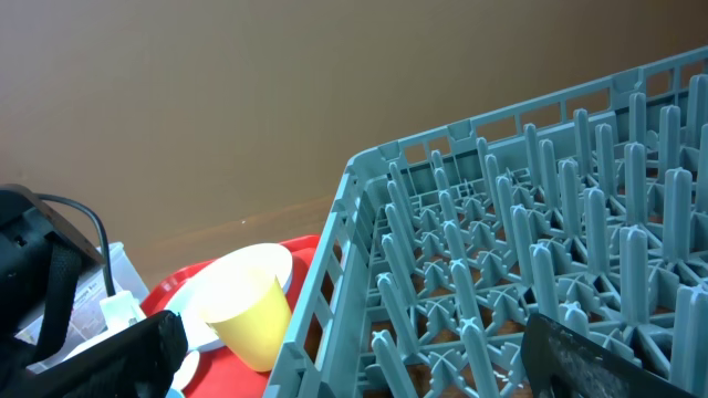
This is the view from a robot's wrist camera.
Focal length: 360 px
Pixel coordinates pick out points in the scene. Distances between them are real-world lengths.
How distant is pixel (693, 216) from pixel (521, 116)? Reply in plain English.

From pixel (521, 116) to pixel (693, 216) it is 21.0 centimetres.

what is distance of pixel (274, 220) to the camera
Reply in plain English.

In camera coordinates, pixel (274, 220) has a depth of 66.1 centimetres.

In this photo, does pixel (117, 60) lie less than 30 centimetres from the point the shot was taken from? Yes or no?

No

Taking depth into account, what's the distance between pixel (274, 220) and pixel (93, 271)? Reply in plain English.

The real-world distance between pixel (274, 220) and pixel (93, 271) is approximately 44.7 centimetres.

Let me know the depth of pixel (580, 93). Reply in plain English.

The camera sees pixel (580, 93) at a depth of 41.9 centimetres.

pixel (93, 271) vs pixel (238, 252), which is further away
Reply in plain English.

Of pixel (93, 271) and pixel (238, 252), the one farther from the camera is pixel (238, 252).

